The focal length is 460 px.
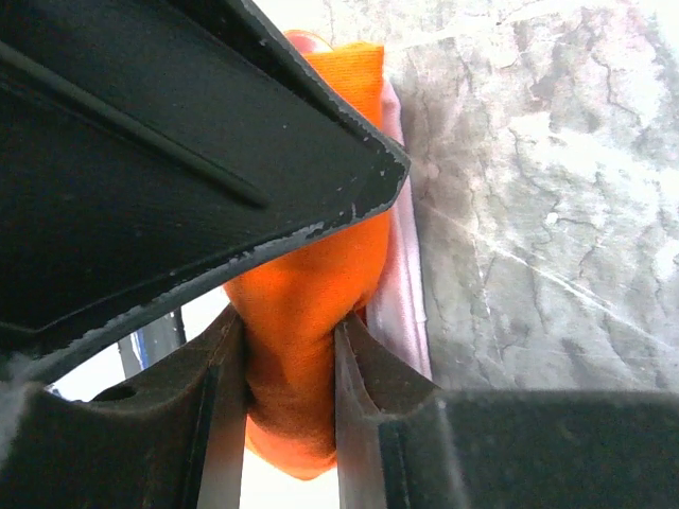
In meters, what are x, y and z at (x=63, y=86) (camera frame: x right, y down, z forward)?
(-0.037, -0.022, 0.058)

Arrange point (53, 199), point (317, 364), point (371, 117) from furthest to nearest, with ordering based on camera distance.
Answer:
point (317, 364), point (371, 117), point (53, 199)

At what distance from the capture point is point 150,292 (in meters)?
0.07

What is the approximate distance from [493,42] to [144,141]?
8.0 centimetres

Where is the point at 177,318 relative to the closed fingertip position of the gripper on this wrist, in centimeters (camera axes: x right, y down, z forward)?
(-8.3, 2.1, 12.5)

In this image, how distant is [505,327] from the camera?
0.391 feet

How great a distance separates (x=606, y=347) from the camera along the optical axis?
10.3 centimetres

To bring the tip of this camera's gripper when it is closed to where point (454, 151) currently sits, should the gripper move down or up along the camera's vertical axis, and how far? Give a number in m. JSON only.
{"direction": "up", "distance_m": 0.044}

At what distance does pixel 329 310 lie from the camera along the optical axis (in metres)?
0.12

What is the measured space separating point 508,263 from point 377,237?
0.03m

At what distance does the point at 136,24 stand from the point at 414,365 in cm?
11.3

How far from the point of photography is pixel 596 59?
0.09 m

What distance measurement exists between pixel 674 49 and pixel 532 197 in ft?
0.12

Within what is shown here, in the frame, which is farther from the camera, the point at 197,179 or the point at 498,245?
the point at 498,245

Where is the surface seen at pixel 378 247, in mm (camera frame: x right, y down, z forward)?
(10, -2, 118)

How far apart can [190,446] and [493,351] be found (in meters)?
0.08

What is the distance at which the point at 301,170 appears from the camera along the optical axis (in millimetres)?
84

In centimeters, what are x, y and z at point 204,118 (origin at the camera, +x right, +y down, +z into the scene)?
(-2.1, -2.2, 7.1)

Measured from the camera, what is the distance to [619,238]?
0.316 feet

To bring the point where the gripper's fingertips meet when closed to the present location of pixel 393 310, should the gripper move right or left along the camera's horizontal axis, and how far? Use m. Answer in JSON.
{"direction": "right", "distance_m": 0.031}

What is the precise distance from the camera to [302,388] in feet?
0.41

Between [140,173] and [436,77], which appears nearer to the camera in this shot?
[140,173]

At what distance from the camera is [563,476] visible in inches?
1.20

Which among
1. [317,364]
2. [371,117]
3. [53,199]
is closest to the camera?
[53,199]

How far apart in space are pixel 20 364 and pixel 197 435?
2.8 cm

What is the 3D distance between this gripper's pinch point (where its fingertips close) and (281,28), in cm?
9.4

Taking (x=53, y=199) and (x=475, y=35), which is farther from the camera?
(x=475, y=35)
